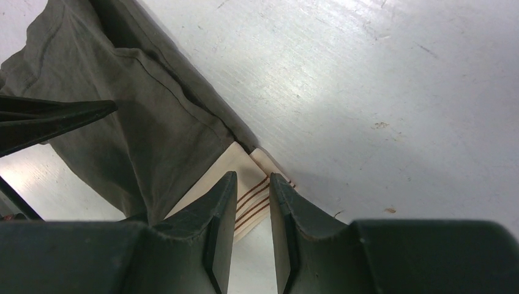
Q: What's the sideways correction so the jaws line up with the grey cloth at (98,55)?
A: 10.2 centimeters to the left
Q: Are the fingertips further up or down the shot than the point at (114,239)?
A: up
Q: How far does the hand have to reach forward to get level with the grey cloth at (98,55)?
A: 7.6 centimeters
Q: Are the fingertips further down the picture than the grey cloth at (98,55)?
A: yes
